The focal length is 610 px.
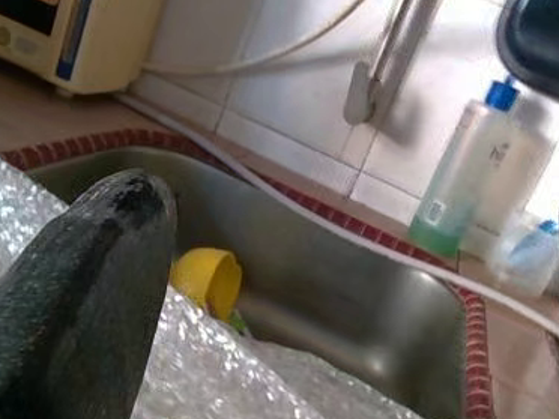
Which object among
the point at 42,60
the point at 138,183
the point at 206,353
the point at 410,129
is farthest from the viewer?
the point at 410,129

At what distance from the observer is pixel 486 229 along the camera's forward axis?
2.338 feet

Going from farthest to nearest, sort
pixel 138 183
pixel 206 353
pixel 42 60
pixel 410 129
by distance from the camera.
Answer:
pixel 410 129, pixel 42 60, pixel 206 353, pixel 138 183

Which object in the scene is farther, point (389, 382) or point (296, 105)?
point (296, 105)

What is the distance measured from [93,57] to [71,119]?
0.07 m

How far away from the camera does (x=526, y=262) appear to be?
0.64 metres

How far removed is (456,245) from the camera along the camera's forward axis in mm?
678

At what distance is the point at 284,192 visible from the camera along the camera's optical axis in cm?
69.7

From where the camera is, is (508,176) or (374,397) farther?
(508,176)

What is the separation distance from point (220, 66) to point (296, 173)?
0.554ft

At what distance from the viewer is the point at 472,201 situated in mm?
656

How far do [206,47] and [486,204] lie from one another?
40.3 centimetres

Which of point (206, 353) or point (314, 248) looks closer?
point (206, 353)

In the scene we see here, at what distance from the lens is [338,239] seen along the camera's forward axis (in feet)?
2.19

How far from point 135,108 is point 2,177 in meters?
0.38

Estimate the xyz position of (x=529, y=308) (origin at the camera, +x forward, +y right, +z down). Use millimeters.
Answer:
(603, 255, 101)

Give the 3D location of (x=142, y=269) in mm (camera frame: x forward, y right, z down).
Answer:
(84, -19, 8)

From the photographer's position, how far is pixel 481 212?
71.2cm

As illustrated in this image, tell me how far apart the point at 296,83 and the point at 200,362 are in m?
0.50

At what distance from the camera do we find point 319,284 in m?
0.69

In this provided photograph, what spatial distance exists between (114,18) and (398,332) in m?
0.46

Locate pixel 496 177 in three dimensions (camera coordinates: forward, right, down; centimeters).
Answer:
(65.8, 24.3, -3.6)

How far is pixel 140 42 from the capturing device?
0.72 meters
